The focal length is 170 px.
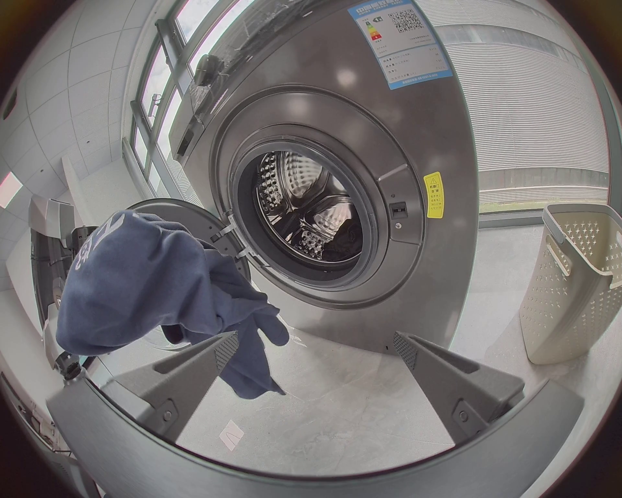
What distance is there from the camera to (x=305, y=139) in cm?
19.9

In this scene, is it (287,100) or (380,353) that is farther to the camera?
(380,353)

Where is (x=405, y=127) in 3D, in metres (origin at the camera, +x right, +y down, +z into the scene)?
(0.095, -0.124, 0.135)

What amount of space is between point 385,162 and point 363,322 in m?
0.352

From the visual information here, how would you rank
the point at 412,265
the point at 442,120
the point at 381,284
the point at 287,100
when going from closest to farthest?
the point at 442,120 → the point at 287,100 → the point at 412,265 → the point at 381,284

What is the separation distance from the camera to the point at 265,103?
0.186 meters

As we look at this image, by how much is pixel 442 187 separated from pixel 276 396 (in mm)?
689

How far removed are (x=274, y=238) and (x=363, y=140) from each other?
13.57 inches

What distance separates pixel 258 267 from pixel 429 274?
42.5 centimetres

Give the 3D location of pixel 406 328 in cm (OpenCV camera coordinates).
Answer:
(20.7, 17.5, 31.9)

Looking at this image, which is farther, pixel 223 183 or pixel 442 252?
pixel 223 183

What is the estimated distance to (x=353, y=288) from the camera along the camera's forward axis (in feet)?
1.094

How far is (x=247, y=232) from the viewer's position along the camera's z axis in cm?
39.6

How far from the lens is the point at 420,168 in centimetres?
15.3

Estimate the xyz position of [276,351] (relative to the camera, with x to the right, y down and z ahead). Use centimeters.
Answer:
(-14.4, 41.7, 61.7)

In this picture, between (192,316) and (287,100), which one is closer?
(192,316)

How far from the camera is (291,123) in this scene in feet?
0.640

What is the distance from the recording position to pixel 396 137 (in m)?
0.147

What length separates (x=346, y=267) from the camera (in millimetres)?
371

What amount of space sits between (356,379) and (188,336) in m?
0.475

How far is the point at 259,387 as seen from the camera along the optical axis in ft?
0.741

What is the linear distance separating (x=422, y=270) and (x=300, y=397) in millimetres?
522

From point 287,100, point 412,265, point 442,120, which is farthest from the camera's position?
point 412,265
